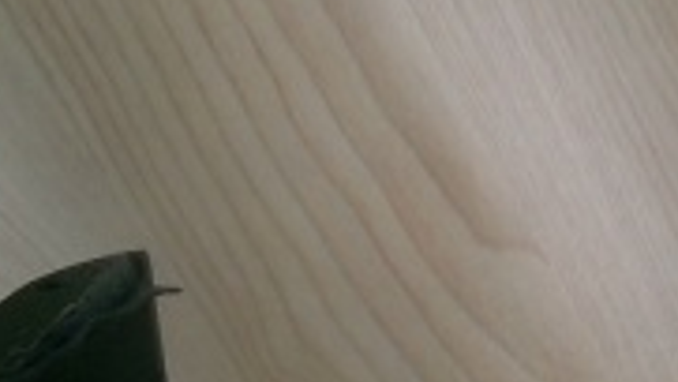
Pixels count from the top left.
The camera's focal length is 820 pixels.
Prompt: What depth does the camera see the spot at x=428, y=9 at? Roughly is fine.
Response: 0.21 meters.

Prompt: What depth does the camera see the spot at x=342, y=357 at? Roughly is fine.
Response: 0.22 meters.

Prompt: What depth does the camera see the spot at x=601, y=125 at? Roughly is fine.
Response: 0.21 meters.

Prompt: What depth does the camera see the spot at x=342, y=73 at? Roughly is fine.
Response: 0.21 meters.

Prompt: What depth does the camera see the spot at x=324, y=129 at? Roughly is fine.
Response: 0.21 meters.

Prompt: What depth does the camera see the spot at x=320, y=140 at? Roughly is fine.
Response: 0.21 meters.

